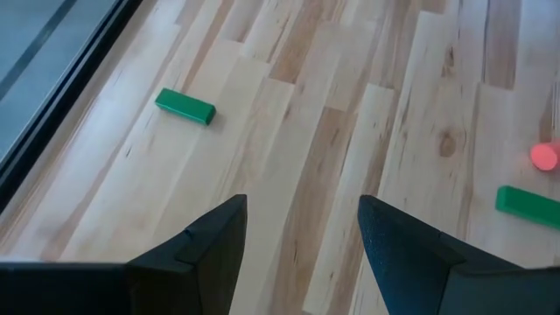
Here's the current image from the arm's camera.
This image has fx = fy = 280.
- Would a move to the left bring the gripper in line with the green block at [185, 106]? Return a boolean.
= true
- What advance is still needed to bring the fingertips level with the green block at [185, 106] in centimetres? Number only.
= 25.8
